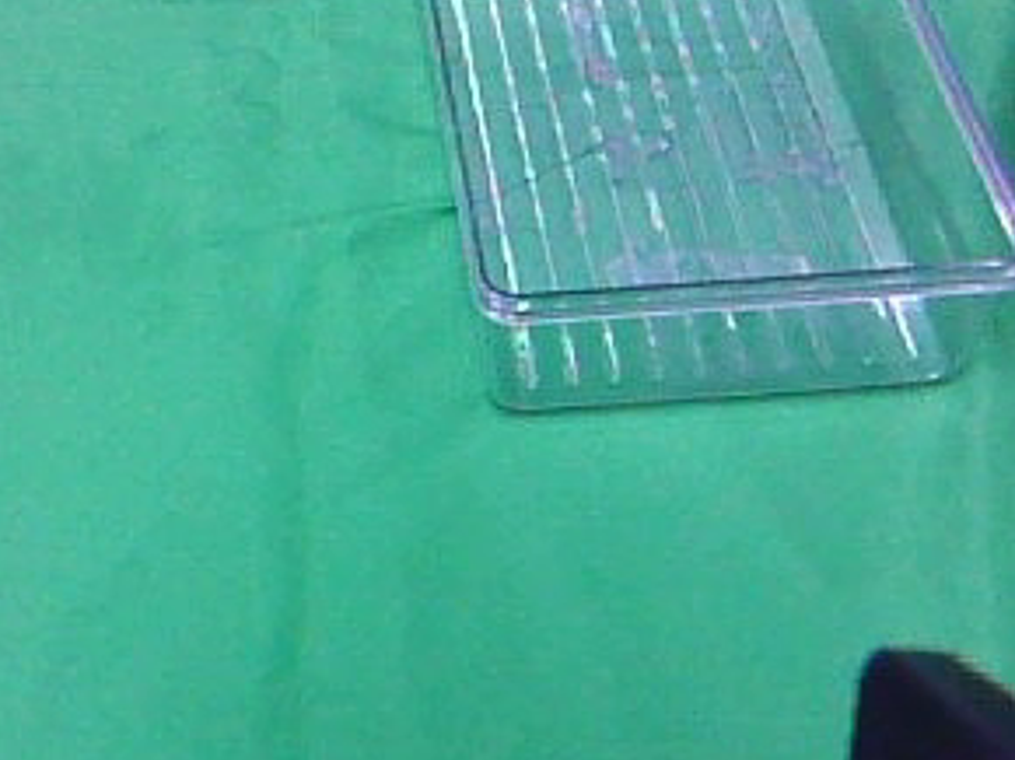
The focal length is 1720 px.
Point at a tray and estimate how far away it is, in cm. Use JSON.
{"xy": [708, 96], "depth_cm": 52.0}
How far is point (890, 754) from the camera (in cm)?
11.2
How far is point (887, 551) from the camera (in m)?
0.41
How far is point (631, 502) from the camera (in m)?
0.42
